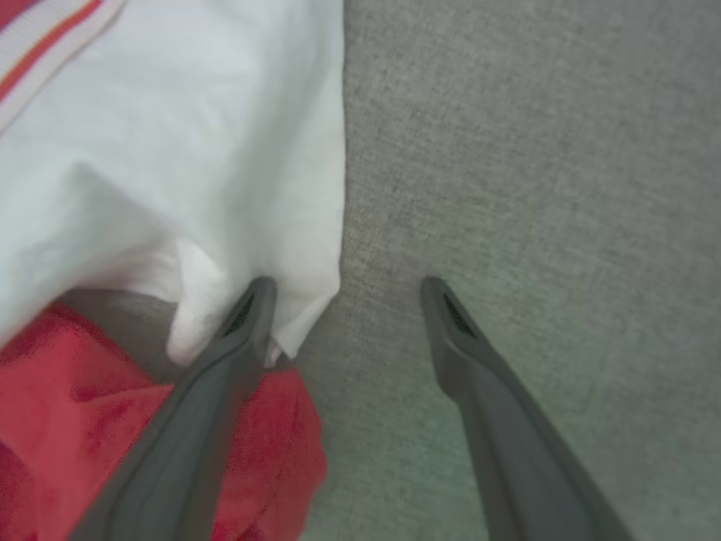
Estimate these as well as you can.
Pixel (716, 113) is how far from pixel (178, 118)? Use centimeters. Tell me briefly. That's roughly 15.6 cm.
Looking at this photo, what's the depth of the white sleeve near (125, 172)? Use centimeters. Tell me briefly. 7.5 cm or so.
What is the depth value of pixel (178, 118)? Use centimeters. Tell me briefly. Somewhere near 8.0 cm.
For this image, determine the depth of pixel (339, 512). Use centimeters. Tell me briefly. Close to 10.9 cm.
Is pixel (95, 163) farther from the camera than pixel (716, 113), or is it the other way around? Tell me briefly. Pixel (716, 113).
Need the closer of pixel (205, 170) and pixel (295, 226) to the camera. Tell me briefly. Pixel (205, 170) is closest.
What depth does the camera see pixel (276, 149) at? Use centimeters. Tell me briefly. Approximately 9.0 cm.
